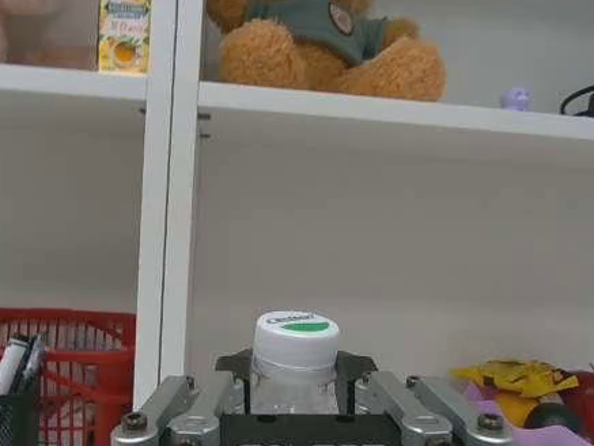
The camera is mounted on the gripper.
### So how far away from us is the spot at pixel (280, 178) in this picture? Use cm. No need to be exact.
65

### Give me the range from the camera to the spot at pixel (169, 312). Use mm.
403

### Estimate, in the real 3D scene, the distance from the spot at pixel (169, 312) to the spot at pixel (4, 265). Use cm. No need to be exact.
32

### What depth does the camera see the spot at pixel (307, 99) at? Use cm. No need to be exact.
41

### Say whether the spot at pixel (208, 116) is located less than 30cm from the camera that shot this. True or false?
False.

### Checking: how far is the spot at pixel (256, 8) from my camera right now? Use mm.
542

